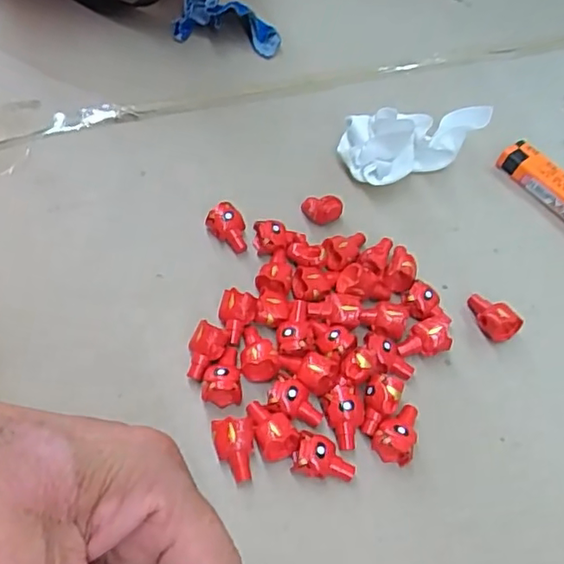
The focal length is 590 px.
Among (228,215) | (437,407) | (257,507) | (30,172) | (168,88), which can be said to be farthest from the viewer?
(168,88)

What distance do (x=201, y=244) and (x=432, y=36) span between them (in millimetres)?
437

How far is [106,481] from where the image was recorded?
0.17 meters

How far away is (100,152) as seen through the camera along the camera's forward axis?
0.33 metres

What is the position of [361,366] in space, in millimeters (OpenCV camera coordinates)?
(34, 36, 254)

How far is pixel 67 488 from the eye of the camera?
0.16 m

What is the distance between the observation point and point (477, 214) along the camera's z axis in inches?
13.02

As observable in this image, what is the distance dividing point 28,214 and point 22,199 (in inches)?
0.44

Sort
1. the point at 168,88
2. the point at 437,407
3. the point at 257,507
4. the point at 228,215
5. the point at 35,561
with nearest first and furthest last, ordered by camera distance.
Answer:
the point at 35,561 < the point at 257,507 < the point at 437,407 < the point at 228,215 < the point at 168,88

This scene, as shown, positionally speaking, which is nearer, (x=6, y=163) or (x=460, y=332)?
(x=460, y=332)

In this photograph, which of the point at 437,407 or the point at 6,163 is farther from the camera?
the point at 6,163

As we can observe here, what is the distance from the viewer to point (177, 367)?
265mm

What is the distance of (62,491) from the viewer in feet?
0.53

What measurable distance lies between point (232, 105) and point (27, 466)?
0.26 meters

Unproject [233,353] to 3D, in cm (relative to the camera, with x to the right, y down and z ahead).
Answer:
(-2.2, 3.2, 26.6)

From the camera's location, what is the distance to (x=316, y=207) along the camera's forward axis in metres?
0.30

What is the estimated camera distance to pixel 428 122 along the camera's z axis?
326 mm

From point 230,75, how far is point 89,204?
0.431 ft

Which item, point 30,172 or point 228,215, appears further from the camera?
point 30,172

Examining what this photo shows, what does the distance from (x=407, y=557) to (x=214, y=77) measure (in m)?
0.29

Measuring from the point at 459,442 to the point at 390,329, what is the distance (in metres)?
0.06

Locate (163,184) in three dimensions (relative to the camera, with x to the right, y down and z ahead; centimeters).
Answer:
(-6.5, -5.3, 32.3)

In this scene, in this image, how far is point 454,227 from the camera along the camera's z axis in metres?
0.32
